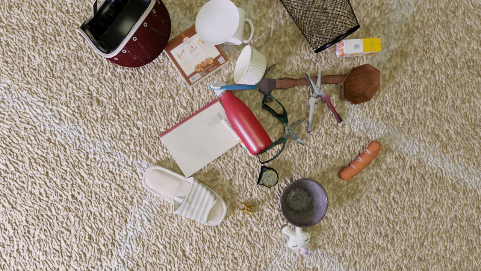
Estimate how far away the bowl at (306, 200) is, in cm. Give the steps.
Edge pixels: (303, 178), (303, 227)
Actual size: about 14.9 cm
Size in pixels = 227 - 178 = 49 px
Focal length: about 340 px
Distance from the camera = focal length * actual size / size in pixels = 340 * 14.9 / 49 = 103.4 cm
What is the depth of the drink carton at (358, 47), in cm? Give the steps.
Edge pixels: (336, 49), (381, 46)
Actual size: about 14.0 cm
Size in pixels = sqrt((381 - 336)^2 + (49 - 46)^2) = 45 px
Distance from the camera = focal length * actual size / size in pixels = 340 * 14.0 / 45 = 105.8 cm
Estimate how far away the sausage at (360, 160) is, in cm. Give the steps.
Edge pixels: (342, 179), (379, 143)
Actual size: about 16.3 cm
Size in pixels = sqrt((379 - 342)^2 + (179 - 143)^2) = 52 px
Distance from the camera = focal length * actual size / size in pixels = 340 * 16.3 / 52 = 106.6 cm
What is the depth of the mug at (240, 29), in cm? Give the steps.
Edge pixels: (242, 9), (229, 44)
Actual size: about 11.4 cm
Size in pixels = sqrt((242 - 229)^2 + (44 - 9)^2) = 37 px
Distance from the camera = focal length * actual size / size in pixels = 340 * 11.4 / 37 = 104.8 cm
